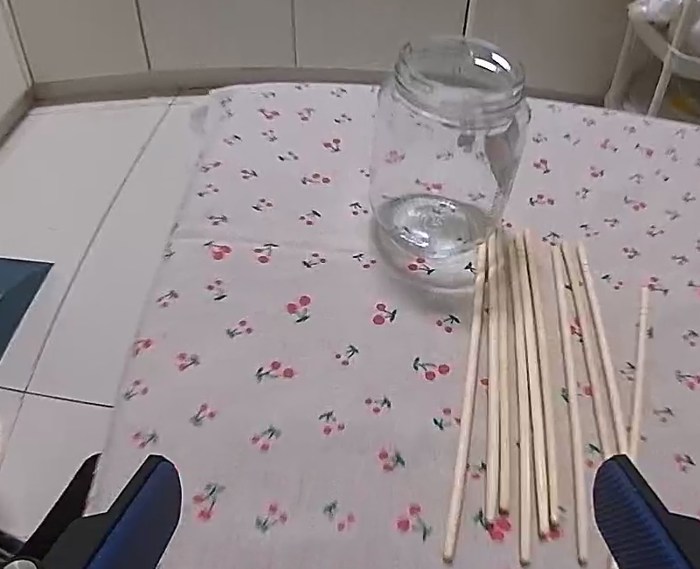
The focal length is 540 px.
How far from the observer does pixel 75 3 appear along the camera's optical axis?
3.440ft

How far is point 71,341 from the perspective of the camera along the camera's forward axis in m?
0.794

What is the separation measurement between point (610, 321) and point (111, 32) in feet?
4.196

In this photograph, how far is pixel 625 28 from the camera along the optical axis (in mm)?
957

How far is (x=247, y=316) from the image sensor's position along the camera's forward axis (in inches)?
11.60

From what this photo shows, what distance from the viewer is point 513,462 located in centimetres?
24.2

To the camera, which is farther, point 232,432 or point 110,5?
point 110,5

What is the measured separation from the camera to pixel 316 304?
30.1cm

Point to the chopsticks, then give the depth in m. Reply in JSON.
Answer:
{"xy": [529, 392], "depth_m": 0.266}

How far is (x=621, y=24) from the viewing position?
3.136 feet

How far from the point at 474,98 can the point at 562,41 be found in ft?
3.260

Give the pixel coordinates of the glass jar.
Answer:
(447, 156)

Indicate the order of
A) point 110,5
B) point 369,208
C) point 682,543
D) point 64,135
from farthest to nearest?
point 64,135 > point 110,5 > point 369,208 > point 682,543

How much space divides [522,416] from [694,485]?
105mm

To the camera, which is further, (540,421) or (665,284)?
(665,284)

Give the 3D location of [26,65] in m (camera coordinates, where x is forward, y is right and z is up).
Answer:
(1.183, -0.882, 0.602)

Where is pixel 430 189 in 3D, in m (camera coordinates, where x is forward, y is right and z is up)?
(0.273, 0.041, 0.049)

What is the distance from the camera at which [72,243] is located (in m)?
0.934

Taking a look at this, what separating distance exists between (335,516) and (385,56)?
1.117 m
